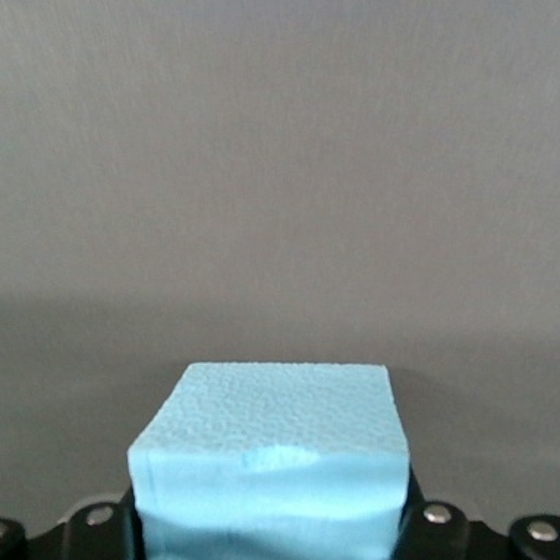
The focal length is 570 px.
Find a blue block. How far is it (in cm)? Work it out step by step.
Location: (269, 466)
Opposite edges: (135, 492), (405, 492)
Apparent size = 405 − 135 = 270 px
Actual size ≈ 5.6 cm
Distance = focal length × actual size ÷ apparent size = 570 × 5.6 ÷ 270 = 11.8 cm
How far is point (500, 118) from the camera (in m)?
0.17
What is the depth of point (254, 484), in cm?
11.7
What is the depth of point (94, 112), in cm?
17.2
